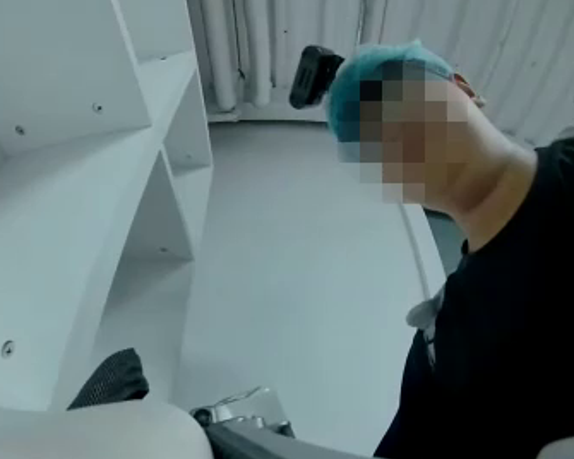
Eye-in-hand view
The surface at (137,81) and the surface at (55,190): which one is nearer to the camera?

the surface at (55,190)

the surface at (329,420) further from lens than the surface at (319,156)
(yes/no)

no

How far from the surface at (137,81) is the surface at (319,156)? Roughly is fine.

around 1182 mm

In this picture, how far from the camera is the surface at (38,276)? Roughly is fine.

around 138 mm

